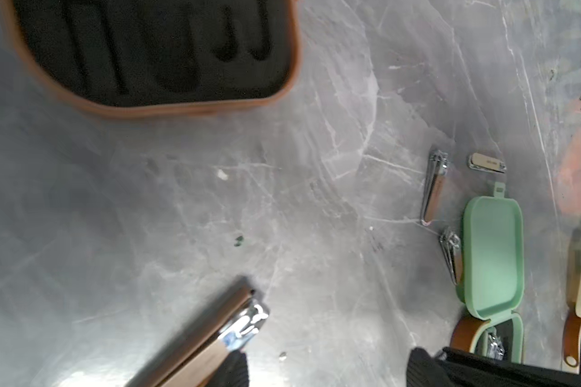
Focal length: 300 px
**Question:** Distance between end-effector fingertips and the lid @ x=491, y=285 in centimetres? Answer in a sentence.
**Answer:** I estimate 28cm.

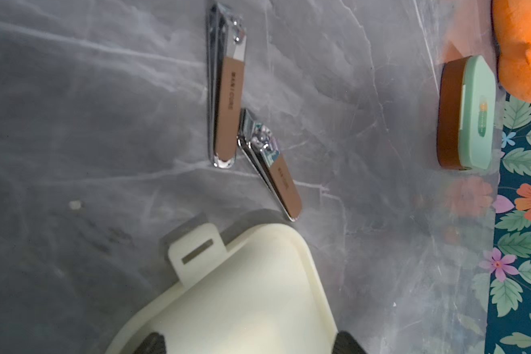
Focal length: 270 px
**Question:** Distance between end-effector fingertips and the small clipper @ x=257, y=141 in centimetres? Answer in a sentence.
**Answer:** I estimate 8cm.

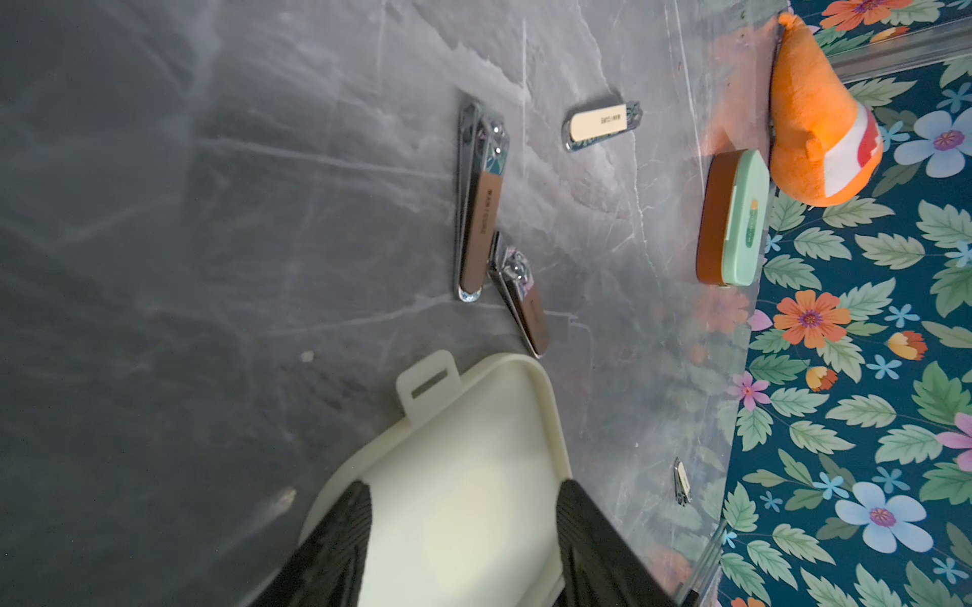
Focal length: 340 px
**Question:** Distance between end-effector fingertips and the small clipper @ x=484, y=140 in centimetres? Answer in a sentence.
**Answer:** I estimate 10cm.

